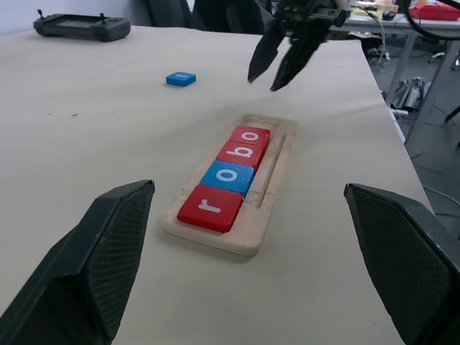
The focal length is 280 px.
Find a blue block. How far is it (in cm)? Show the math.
Location: (228, 176)
Edge pixels: (207, 170), (251, 182)
Span in the image = sqrt((251 - 207)^2 + (182 - 170)^2) = 46 px
True span: about 3.1 cm
Depth = focal length * true span / span in the image = 280 * 3.1 / 46 = 18.9 cm
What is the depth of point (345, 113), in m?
0.309
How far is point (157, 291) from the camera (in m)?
0.128
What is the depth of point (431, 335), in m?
0.061
